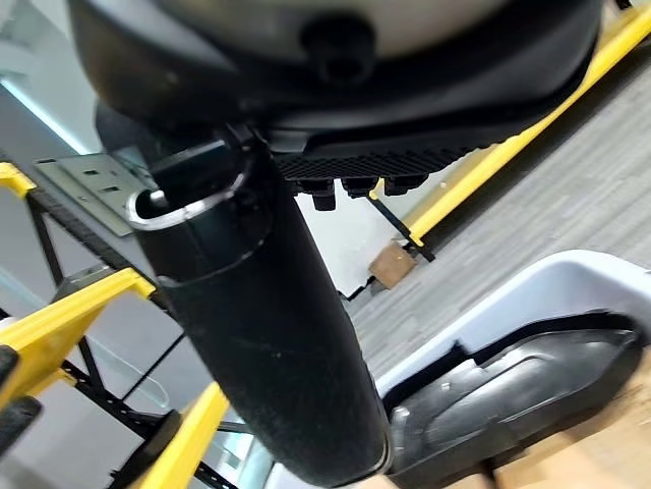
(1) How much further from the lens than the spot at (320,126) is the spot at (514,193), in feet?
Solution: It's 4.7 ft farther away.
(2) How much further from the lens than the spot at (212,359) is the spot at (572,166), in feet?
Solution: It's 4.0 ft farther away.
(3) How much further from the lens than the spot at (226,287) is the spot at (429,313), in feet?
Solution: It's 4.2 ft farther away.
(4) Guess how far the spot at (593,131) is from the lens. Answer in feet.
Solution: The camera is 4.4 ft from the spot at (593,131).
